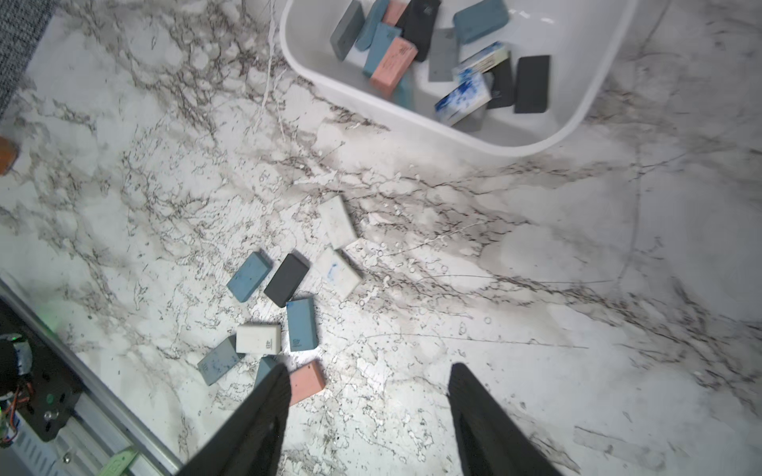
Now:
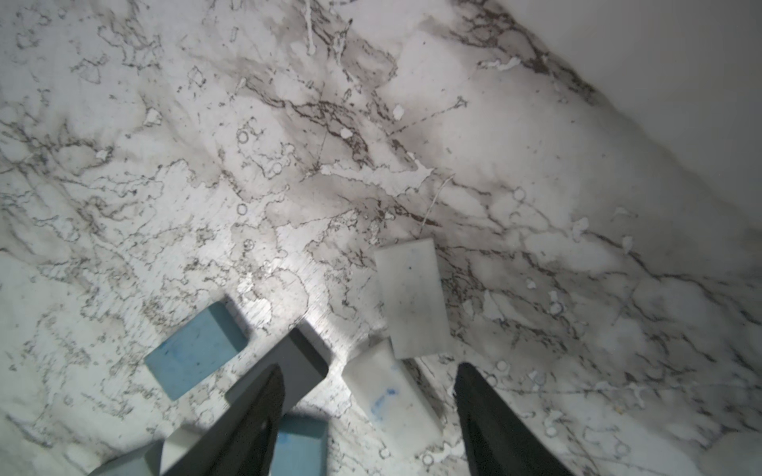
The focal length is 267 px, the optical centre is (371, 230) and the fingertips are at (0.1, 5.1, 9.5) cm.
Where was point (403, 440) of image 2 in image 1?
[343, 287]
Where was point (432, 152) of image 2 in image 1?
[335, 164]
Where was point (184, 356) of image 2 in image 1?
[244, 277]
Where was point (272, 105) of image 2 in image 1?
[271, 163]
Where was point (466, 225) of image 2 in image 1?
[354, 188]
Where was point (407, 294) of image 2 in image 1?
[332, 219]
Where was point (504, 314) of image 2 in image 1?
[378, 221]
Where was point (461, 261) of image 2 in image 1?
[356, 203]
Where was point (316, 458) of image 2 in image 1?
[308, 311]
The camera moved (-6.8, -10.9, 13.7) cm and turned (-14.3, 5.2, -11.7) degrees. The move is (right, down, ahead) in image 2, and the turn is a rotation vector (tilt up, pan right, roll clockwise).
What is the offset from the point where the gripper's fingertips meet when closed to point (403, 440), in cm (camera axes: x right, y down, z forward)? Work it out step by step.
Same point in image 1: (343, 287)
Lens distortion: small
Corrected for the turn = (343, 287) rotated by (14.3, -5.2, 11.7) degrees = (315, 211)
Shift in y = 211 - 440 = -229 px
Pixels from centre = 211 - 230 = -19 px
Depth = (focal length · move down - pixels from centre · move ahead) / shift = (267 · (-10.9) - (-19) · 13.7) / (-229) = (-2910.3 - (-260.3)) / (-229) = -2650 / (-229) = 11.6 cm
Right of the camera ≈ 1.4 cm
Down from the camera ≈ 8.5 cm
From the fingertips = (right, down, depth) - fingertips = (1.4, 8.5, 11.6) - (0.1, 5.1, 9.5) = (1.3, 3.4, 2.1) cm
Would the fingertips close on that exact spot? no
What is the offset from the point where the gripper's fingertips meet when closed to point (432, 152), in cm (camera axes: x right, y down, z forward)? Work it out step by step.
Same point in image 1: (335, 164)
Lens distortion: small
Corrected for the turn = (335, 164) rotated by (14.3, -5.2, 11.7) degrees = (328, 76)
Shift in x = 328 - 432 = -104 px
Pixels from centre = 328 - 371 = -43 px
Depth = (focal length · move right - pixels from centre · move ahead) / shift = (267 · (-6.8) - (-43) · 13.7) / (-104) = (-1815.6 - (-589.1)) / (-104) = -1226.5 / (-104) = 11.8 cm
Right of the camera ≈ 2.7 cm
Down from the camera ≈ -3.2 cm
From the fingertips = (right, down, depth) - fingertips = (2.7, -3.2, 11.8) - (0.1, 5.1, 9.5) = (2.6, -8.3, 2.3) cm
Would the fingertips close on that exact spot? no
